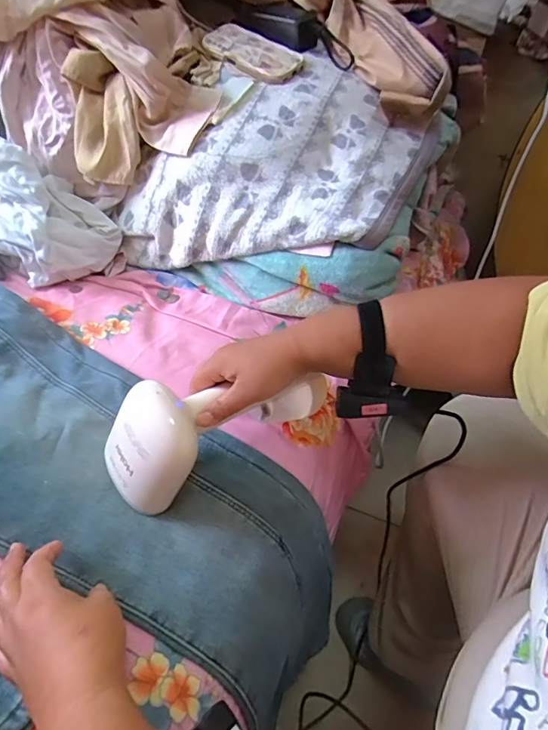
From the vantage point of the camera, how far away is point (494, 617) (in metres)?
0.439

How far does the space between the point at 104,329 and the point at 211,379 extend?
9.61 inches

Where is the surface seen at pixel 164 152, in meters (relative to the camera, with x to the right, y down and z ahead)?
(-0.164, -0.319, 0.682)

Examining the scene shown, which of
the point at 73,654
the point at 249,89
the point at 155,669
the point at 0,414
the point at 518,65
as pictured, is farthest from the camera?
the point at 518,65

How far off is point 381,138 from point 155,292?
1.387 ft

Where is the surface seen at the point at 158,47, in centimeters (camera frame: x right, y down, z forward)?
(-19.6, -53.5, 76.5)

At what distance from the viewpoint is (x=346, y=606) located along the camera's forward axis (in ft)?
2.906

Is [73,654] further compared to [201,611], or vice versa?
[201,611]

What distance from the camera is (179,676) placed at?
0.368 meters

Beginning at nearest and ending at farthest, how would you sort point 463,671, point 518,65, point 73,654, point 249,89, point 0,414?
point 73,654 < point 463,671 < point 0,414 < point 249,89 < point 518,65

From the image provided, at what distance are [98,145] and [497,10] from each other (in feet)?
3.075

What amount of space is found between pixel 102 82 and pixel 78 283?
0.311 metres

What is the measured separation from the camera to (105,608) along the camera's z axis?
331mm

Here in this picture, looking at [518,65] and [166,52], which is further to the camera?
[518,65]

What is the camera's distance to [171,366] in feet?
1.904

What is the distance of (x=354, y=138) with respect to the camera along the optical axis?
69.6 cm

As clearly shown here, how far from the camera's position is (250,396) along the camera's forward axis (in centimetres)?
43.0

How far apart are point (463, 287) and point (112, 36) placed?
2.058ft

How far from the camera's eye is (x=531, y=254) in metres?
1.027

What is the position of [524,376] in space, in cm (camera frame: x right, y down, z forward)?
(20.6, 0.9, 38.2)

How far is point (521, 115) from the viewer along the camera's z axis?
110.3cm

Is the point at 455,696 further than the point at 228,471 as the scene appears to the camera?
No

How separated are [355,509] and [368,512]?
32 millimetres
